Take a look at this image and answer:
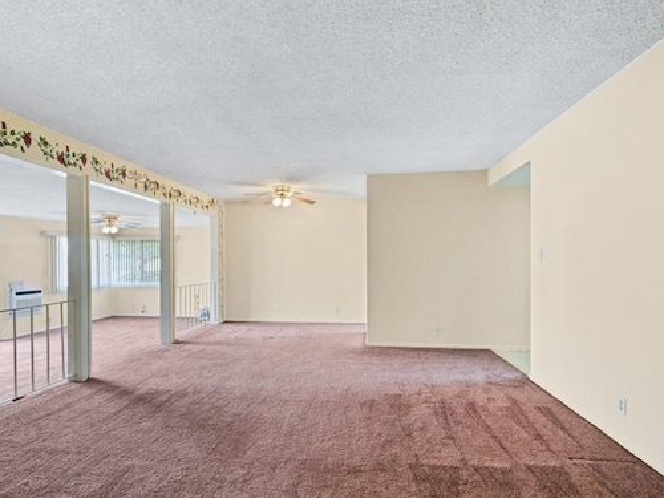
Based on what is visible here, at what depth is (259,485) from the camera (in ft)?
7.58

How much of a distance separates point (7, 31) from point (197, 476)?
2.64 m

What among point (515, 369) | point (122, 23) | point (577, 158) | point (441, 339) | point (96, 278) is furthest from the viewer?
point (96, 278)

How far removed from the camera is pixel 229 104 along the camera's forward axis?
3.25 metres

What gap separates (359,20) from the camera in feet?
7.10

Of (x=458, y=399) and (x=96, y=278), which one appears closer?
(x=458, y=399)

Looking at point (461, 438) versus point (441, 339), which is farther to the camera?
point (441, 339)

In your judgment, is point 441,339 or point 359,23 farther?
point 441,339

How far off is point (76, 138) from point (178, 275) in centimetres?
652

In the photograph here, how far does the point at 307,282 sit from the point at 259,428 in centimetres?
534

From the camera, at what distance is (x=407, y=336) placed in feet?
19.9

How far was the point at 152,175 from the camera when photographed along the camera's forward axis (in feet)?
18.6

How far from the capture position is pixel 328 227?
8373 mm

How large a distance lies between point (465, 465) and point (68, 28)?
3309 mm

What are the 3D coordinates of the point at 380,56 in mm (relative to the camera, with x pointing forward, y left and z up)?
(2536, -282, 1134)

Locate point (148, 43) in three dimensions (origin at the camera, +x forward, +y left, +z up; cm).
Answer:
(232, 102, 114)

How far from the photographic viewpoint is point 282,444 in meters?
2.82

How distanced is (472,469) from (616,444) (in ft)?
3.70

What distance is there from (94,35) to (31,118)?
1786 mm

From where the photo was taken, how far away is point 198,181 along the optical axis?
633 centimetres

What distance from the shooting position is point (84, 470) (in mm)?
2432

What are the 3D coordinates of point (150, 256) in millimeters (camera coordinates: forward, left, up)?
(10511, 4620, -208)

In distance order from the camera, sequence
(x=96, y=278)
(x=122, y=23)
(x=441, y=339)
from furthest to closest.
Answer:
(x=96, y=278)
(x=441, y=339)
(x=122, y=23)
